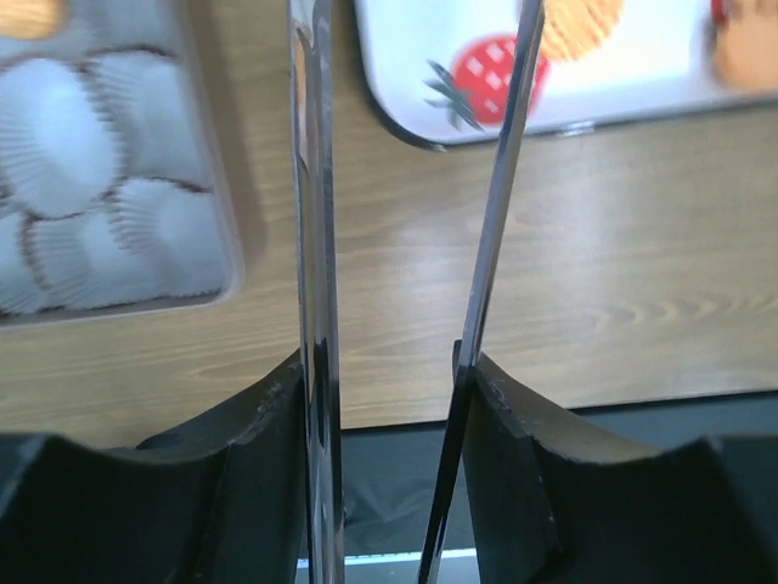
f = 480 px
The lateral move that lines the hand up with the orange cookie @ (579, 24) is 3.7 in to the right.
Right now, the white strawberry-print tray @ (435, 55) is 6.9 in from the gripper tips.
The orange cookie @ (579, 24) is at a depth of 9.1 in.
